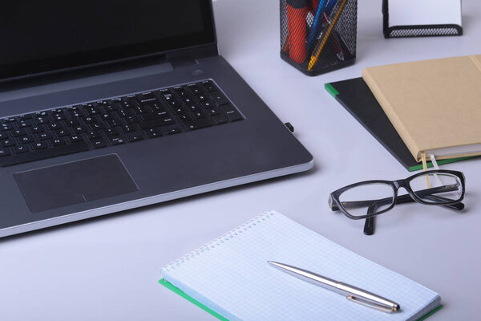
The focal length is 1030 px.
I'm wondering how far the eyeglasses near 388,195 is from the pen clip near 371,304.
7.1 inches
Please report the distance between the lens and the black notebook near 375,120.
45.1 inches
So how far away from us is the eyeglasses in this picture?
40.7 inches
Estimate the distance that separates the silver ballpoint pen near 341,288 and the eyeglass lens near 367,198.
6.2 inches
Depth order question: does the pen clip come after the eyeglass lens near 367,198 going away from the camera?
no
